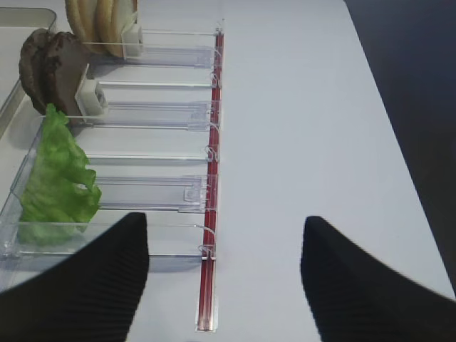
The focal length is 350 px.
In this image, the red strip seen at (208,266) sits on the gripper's left.
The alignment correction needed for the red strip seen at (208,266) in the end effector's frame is 17 millimetres to the left and 124 millimetres down.
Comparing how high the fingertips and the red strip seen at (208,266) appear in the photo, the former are higher.
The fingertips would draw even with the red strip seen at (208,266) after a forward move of 136 millimetres.
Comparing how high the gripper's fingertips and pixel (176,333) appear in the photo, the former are higher.
